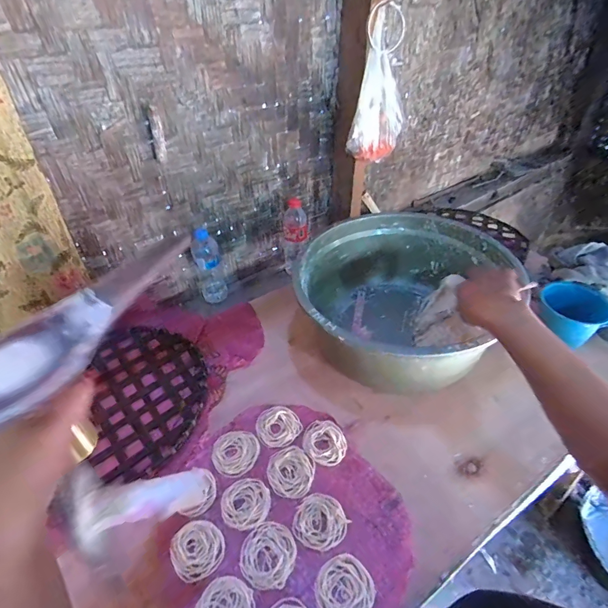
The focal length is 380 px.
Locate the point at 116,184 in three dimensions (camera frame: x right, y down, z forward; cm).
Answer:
(-40.3, -25.8, 81.4)

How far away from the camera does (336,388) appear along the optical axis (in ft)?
2.400

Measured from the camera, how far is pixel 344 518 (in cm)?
54.2

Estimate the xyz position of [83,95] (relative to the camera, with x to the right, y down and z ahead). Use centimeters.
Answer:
(-40.5, -38.3, 69.4)

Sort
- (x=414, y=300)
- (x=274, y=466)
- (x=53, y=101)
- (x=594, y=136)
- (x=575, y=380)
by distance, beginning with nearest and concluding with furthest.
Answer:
(x=575, y=380) < (x=274, y=466) < (x=53, y=101) < (x=414, y=300) < (x=594, y=136)

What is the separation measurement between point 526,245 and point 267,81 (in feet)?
2.507

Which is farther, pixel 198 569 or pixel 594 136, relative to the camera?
pixel 594 136

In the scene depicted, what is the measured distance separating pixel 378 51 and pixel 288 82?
214 mm

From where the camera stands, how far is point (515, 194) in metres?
1.680

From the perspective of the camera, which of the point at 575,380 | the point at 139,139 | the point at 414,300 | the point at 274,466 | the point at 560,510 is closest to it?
the point at 575,380

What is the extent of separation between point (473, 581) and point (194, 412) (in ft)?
3.881

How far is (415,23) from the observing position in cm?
101.2

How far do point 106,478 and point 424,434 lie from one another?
20.37 inches

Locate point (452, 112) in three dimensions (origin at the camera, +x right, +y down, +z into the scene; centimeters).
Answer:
(49.9, -64.2, 126.9)

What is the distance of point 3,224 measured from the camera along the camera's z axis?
0.672m

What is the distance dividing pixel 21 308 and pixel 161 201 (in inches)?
14.38

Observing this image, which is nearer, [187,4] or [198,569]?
[198,569]

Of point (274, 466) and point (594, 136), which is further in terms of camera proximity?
point (594, 136)

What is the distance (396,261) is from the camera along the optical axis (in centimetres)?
91.5

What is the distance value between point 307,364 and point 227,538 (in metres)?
0.340

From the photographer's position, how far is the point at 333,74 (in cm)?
95.0

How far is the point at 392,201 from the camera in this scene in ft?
4.405

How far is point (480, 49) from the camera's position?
119.7 centimetres
